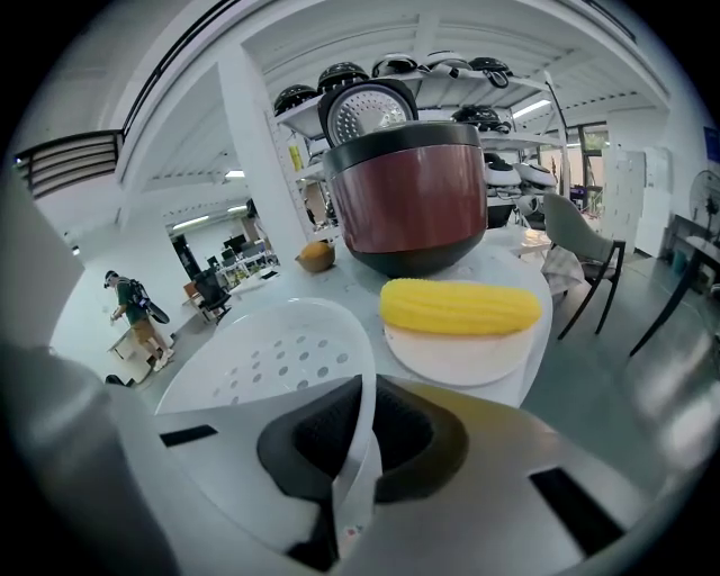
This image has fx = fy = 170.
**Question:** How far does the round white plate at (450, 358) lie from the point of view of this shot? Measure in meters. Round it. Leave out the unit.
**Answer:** 0.14

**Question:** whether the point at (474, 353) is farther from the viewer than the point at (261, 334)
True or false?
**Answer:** False.

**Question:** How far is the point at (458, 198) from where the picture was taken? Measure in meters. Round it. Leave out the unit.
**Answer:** 0.16

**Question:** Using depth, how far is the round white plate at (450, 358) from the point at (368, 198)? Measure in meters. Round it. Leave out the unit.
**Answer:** 0.18

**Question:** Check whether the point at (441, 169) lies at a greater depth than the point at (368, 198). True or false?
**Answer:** False.

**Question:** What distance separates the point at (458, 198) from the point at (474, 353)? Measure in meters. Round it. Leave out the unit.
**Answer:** 0.16

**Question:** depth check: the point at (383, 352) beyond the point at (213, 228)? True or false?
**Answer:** False.

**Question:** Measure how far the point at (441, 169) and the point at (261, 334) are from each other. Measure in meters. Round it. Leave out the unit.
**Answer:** 0.27

